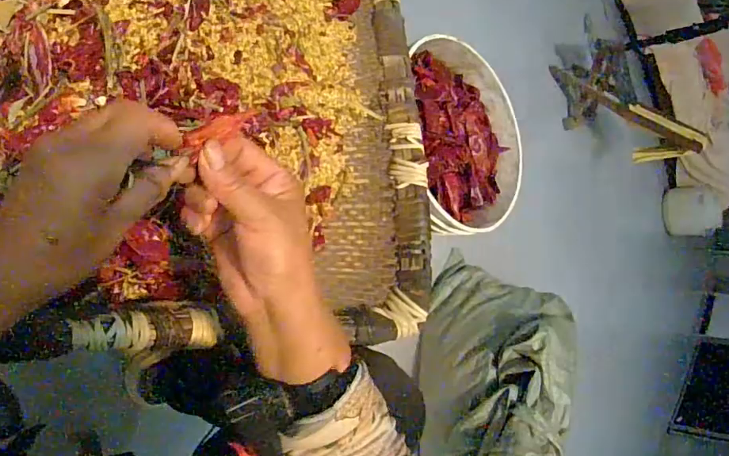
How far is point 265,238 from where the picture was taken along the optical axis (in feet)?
0.956

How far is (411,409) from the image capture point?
1.440 ft

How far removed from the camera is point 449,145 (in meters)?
0.688

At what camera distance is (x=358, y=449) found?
0.331 m

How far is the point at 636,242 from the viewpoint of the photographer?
2176 mm

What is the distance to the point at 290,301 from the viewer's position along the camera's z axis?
30.9 centimetres

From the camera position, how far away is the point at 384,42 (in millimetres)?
599
